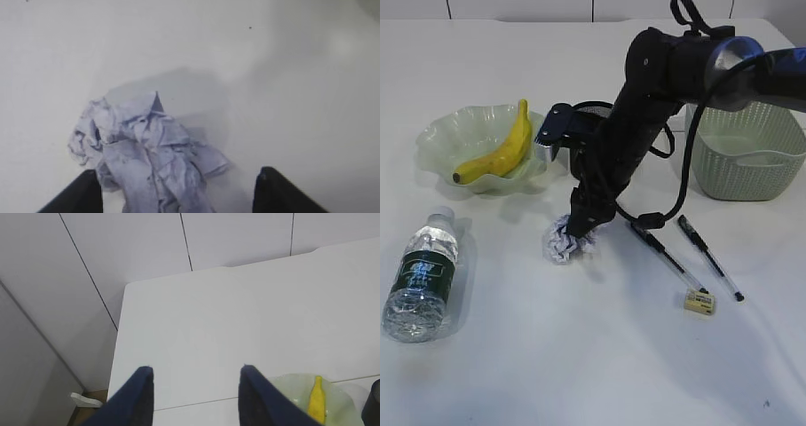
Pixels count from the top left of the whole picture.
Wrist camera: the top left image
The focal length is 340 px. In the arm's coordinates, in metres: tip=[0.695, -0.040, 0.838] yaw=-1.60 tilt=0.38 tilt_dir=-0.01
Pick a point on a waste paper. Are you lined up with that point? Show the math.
Waste paper: pixel (151, 186)
Going straight down, the gripper lands at: (174, 178)
Error right in the image ≈ -0.009 m
Error up in the image ≈ -0.002 m
Image right, in the arm's axes = (cos(yaw), sin(yaw)) = (cos(-1.60), sin(-1.60)) = (-0.029, -1.000)
Image up, in the arm's axes = (-sin(yaw), cos(yaw)) = (1.000, -0.029)
Move = error right * image right + error up * image up = -0.009 * (-0.029, -1.000) + (-0.002) * (1.000, -0.029) = (-0.002, 0.009) m
Target = tip + move = (0.695, -0.040) + (-0.002, 0.009) = (0.693, -0.031) m
Length of the move = sqrt((-0.002)^2 + 0.009^2) = 0.009 m
Lined up (within 0.02 m)? 0.009 < 0.02, so yes
